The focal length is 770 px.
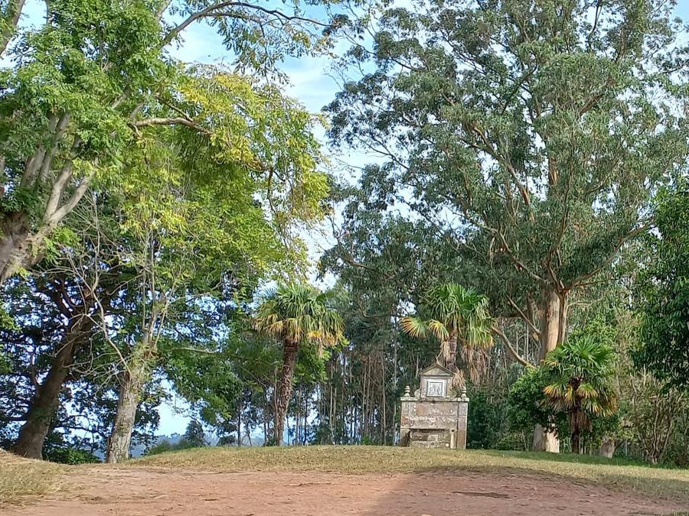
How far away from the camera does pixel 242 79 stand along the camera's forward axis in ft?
42.8

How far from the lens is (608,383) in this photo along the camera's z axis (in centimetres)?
1752

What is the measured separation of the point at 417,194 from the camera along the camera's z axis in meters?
24.0

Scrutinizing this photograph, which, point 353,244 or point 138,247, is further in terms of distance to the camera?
point 353,244

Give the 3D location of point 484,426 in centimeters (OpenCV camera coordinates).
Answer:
(619, 750, 3402)

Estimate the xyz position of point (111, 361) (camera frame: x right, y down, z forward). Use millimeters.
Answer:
(-5870, 2602, 19206)

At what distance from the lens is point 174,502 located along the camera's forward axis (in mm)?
6836

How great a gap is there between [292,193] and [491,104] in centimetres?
1139

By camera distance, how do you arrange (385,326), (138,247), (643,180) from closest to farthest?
(138,247), (643,180), (385,326)

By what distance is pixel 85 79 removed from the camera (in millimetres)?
9793

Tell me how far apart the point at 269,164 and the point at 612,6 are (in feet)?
50.9

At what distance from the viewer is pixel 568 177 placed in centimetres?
2050

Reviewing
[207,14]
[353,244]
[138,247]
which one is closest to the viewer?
[207,14]

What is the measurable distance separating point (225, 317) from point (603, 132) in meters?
11.9

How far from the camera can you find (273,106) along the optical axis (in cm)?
1334

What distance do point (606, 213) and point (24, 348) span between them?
17511mm

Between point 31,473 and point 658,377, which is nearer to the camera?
point 31,473

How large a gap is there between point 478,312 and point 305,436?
2802 cm

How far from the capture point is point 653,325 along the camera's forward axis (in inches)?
588

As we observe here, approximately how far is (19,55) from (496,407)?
28551 mm

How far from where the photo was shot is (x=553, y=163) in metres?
22.8

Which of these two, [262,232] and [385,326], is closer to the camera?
[262,232]

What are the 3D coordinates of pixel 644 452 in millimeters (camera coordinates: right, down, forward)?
(8992, 5836, 23104)
